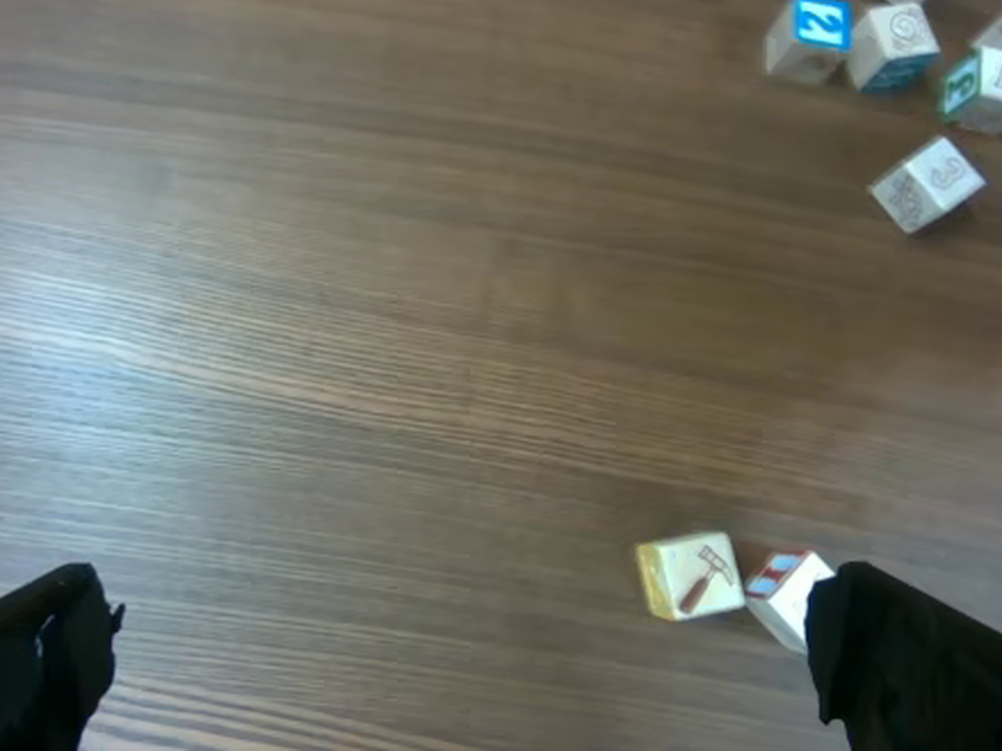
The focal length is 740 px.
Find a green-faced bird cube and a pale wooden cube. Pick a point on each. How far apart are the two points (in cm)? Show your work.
Green-faced bird cube: pixel (989, 87), depth ≈ 37.1 cm
Pale wooden cube: pixel (934, 181), depth ≈ 35.4 cm
Gap in the image plane ≈ 6.4 cm
Depth gap = 37.1 - 35.4 = 1.7 cm
Total distance = √(gap in the image plane² + depth gap²) = √(6.4² + 1.7²) = 6.6 cm
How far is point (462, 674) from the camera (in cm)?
30.7
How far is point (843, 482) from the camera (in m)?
0.34
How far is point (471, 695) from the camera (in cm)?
30.5
